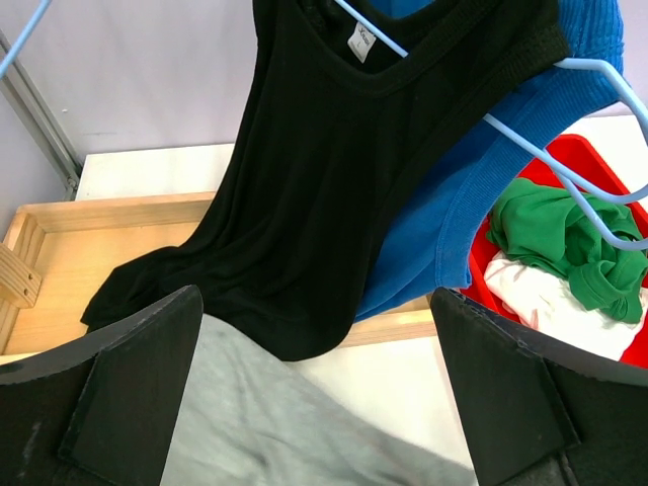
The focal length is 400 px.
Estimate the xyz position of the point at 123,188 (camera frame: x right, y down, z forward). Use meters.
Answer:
(-0.329, -0.094, 0.637)

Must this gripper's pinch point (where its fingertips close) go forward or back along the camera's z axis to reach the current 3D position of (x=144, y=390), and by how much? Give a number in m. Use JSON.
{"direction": "back", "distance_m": 0.049}

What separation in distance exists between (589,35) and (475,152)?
84 mm

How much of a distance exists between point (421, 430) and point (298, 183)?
12.17 inches

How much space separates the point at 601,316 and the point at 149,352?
1.891 feet

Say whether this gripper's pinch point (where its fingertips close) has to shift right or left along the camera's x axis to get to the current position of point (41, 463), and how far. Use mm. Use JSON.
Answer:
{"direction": "left", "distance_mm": 46}

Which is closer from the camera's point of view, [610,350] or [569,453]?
[569,453]

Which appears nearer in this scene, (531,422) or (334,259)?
(531,422)

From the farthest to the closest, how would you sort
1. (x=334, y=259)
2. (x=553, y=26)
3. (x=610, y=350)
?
(x=610, y=350) > (x=334, y=259) > (x=553, y=26)

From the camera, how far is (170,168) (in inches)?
26.29

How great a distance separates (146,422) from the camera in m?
0.101

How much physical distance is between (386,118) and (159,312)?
19.0cm

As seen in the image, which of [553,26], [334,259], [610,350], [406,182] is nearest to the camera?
[553,26]

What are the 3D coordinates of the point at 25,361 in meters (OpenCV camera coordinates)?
(-0.060, 0.023, 0.079)

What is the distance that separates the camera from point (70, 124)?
63.0cm

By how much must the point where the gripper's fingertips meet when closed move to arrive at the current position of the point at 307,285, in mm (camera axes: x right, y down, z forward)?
(-17, 21, 263)

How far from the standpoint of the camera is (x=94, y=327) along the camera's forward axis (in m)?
0.479

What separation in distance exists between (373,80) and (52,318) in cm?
49.1

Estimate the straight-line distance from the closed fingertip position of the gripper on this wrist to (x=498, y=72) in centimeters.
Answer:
12.8

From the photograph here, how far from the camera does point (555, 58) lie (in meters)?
0.157

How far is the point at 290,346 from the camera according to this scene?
43.4 cm

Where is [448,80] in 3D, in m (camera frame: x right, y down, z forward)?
(0.063, -0.086, 0.202)

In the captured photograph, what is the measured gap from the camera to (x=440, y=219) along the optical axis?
0.916ft

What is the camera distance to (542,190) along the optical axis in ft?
1.765

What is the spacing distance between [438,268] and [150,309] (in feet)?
0.788

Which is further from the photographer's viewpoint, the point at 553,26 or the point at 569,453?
the point at 553,26

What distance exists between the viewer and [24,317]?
0.492 m
